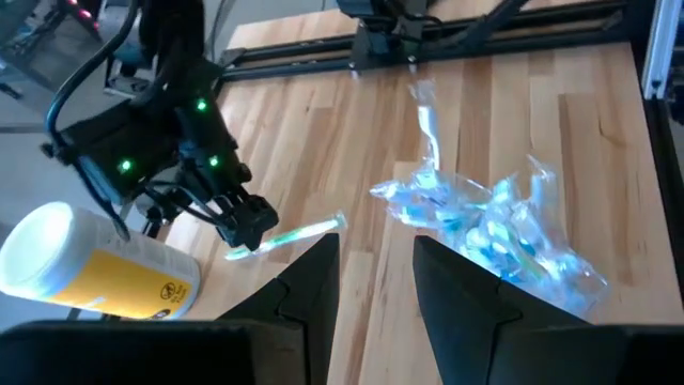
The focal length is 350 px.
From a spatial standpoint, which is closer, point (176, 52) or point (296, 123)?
point (176, 52)

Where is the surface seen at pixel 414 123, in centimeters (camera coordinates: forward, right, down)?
(54.8, 11.1, -11.3)

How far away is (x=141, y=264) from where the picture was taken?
0.438m

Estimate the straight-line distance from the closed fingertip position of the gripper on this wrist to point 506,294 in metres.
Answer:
0.047

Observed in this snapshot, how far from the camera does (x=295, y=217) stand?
0.537 meters

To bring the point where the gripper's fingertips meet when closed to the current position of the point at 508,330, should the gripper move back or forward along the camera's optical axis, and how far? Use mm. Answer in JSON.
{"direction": "back", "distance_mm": 54}

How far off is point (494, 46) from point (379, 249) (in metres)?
0.372

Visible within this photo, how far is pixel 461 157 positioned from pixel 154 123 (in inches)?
15.24

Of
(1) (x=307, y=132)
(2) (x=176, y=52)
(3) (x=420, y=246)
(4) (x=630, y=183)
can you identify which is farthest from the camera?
(1) (x=307, y=132)

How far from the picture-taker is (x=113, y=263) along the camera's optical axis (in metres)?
0.403

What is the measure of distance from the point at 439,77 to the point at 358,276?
35.2 centimetres

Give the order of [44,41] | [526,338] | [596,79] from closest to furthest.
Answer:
[526,338]
[596,79]
[44,41]

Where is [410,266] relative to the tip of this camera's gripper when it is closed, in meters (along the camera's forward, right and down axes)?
(0.339, 0.076, 0.074)

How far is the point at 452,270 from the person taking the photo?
0.079 meters

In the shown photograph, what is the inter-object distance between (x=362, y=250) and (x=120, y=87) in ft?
1.092

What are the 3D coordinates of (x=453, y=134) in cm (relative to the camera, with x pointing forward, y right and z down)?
(51.6, 16.3, -9.1)

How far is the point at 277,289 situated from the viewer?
2.74 inches

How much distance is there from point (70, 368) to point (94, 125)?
11.49 inches

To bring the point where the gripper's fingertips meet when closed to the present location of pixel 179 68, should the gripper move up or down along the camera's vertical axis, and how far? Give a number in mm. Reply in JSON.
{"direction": "up", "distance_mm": 120}

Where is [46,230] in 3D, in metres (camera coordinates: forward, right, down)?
(0.375, -0.327, 0.039)

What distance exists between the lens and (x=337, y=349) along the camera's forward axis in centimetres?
43.0

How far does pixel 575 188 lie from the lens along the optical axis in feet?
1.398

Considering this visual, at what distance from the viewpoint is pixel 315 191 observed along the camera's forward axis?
1.796ft

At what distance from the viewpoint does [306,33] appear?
723 mm

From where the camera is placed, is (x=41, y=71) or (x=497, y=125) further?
(x=41, y=71)

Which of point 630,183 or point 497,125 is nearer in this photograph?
point 630,183

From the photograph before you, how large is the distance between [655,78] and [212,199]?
0.563m
